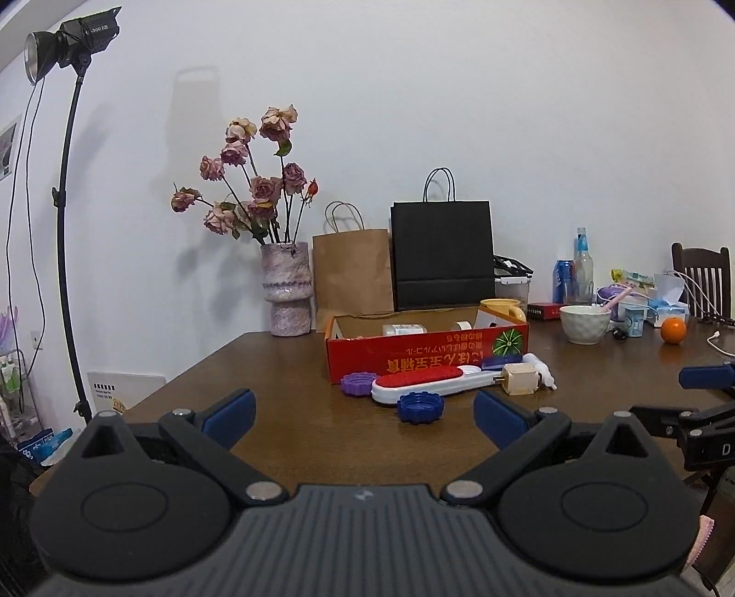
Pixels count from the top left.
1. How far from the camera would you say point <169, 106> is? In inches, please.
Estimated at 35.1 in.
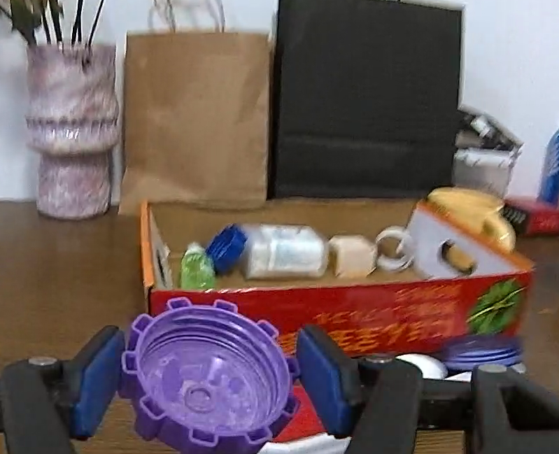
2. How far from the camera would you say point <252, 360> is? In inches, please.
Estimated at 6.1 in.
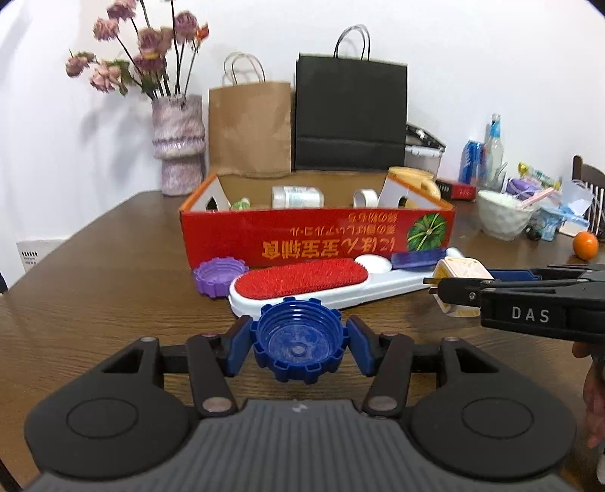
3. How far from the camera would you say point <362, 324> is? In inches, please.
Estimated at 5.1 in.
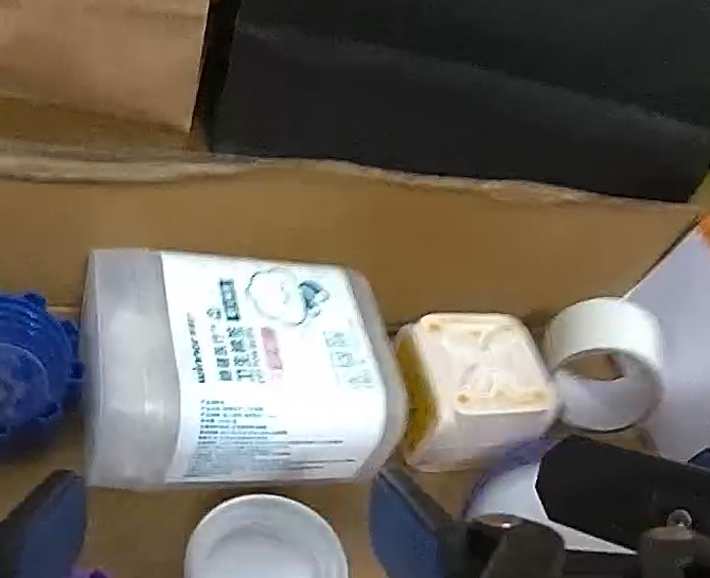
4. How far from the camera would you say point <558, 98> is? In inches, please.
Estimated at 13.4 in.
